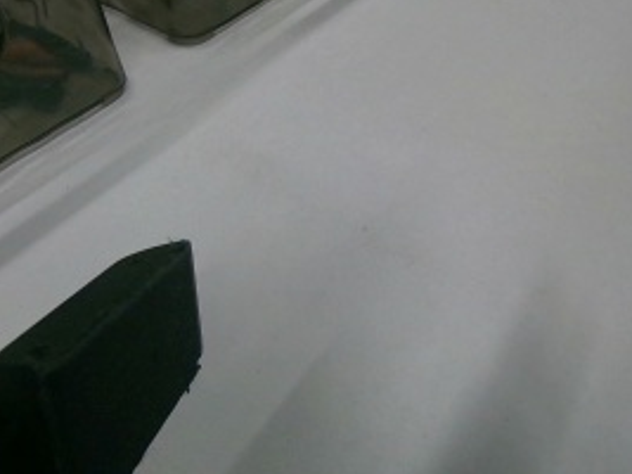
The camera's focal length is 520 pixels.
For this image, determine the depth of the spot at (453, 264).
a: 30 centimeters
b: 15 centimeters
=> b
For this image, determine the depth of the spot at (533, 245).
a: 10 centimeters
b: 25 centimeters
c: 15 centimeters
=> c
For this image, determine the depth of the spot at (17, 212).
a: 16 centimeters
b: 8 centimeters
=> a
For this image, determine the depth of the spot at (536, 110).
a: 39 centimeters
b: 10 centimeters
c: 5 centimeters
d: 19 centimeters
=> d
